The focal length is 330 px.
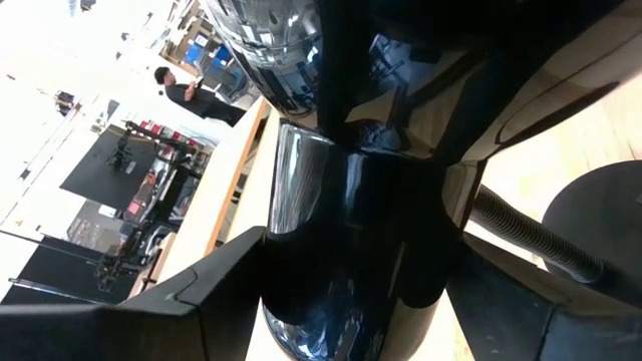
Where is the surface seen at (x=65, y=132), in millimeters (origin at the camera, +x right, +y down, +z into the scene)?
(-2724, -535, 3389)

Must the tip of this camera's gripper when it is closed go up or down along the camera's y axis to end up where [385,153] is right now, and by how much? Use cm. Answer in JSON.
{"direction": "up", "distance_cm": 2.6}

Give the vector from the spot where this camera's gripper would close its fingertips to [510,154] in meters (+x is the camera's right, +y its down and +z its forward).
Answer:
(0.223, -0.055, 0.294)

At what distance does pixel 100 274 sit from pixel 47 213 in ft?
3.805

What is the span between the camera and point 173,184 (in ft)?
9.236

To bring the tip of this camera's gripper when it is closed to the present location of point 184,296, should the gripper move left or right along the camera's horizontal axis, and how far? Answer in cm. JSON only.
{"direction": "left", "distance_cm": 3.7}

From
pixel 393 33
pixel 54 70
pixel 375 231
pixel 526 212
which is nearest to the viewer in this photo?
pixel 393 33

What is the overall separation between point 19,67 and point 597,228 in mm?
4763

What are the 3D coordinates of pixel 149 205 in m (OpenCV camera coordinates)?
(-1.429, 0.178, 2.654)

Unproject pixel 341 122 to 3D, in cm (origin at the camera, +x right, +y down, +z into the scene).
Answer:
(0.4, -1.3, 7.0)

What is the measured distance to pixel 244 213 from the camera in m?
1.204

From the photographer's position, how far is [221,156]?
191.6 cm

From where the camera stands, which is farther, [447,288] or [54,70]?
[54,70]

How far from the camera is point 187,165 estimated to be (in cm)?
296.7

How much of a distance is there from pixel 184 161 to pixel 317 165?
3.158m

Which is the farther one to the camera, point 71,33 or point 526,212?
point 71,33

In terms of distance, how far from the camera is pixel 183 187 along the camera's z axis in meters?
2.847

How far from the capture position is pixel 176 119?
3.906m

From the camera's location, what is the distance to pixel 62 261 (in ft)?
7.868

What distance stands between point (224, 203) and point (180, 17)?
11.885 feet

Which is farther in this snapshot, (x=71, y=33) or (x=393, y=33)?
(x=71, y=33)

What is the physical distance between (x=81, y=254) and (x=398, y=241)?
121.68 inches

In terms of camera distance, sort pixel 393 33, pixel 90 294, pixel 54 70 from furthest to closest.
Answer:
pixel 54 70 > pixel 90 294 > pixel 393 33

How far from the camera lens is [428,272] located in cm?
8.3

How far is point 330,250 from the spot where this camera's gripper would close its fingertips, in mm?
30

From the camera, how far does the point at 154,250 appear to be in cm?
244.4

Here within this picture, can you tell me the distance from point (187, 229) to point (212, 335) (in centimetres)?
183.2
